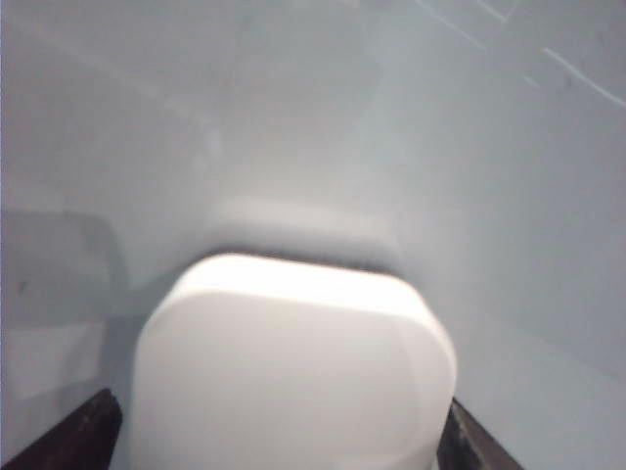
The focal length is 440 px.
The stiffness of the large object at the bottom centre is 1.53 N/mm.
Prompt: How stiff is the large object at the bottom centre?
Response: Its stiffness is 1.53 N/mm.

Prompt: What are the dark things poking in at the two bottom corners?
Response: Gripper fingers

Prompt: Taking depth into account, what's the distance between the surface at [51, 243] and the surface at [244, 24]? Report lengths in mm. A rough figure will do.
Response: 62 millimetres

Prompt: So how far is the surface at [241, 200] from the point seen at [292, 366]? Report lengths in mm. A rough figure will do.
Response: 40 millimetres

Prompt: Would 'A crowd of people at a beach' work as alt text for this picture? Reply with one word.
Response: No

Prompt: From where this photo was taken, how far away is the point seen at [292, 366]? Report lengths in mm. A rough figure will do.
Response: 76 millimetres

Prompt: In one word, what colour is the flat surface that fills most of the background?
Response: Grey

